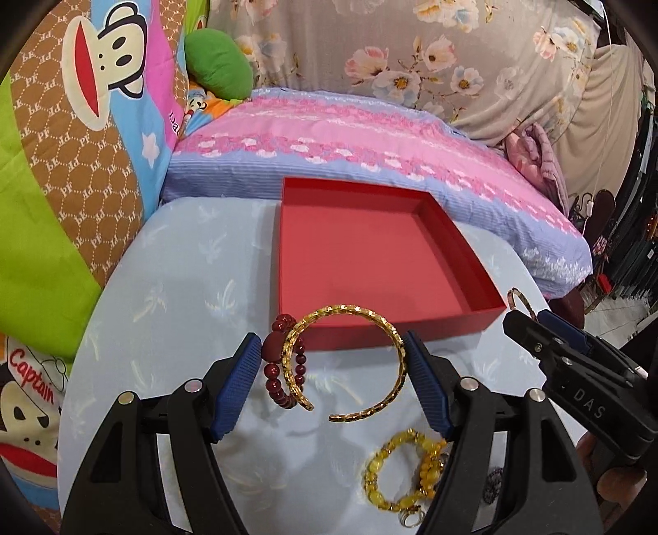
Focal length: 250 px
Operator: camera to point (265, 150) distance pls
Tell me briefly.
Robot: I'd say 42.9 cm.
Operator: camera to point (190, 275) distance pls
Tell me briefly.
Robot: I'd say 25.9 cm.
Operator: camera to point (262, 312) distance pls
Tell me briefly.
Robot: I'd say 24.5 cm.
